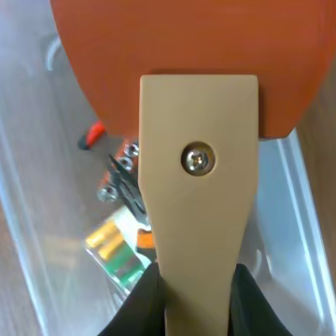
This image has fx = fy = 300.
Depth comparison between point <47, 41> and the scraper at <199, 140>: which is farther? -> It would be point <47, 41>.
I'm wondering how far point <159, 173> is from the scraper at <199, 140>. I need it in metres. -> It comes to 0.013 m.
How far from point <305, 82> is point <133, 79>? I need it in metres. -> Roughly 0.045 m.
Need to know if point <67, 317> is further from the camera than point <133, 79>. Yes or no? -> yes
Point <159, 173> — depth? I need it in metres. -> Its depth is about 0.081 m.
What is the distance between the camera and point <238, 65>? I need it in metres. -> Maybe 0.077 m.
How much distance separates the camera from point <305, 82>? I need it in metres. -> 0.076 m, roughly.
